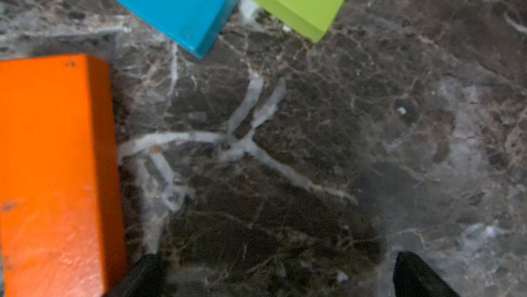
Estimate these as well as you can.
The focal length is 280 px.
Prompt: How big is the sideways gap from the hand to the orange block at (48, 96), and which way? Give it in centimetres. A rough figure will do. Number only. Count right as positive.
Response: -7

Prompt: I want to point straight at the orange block. In my camera view, up or down?
Response: up

